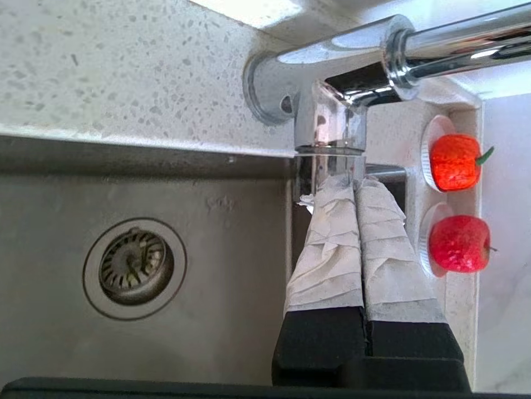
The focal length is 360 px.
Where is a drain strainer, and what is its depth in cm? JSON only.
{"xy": [134, 264], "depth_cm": 40.6}
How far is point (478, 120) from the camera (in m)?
0.542
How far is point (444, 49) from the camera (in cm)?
18.7
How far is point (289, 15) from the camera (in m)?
0.256
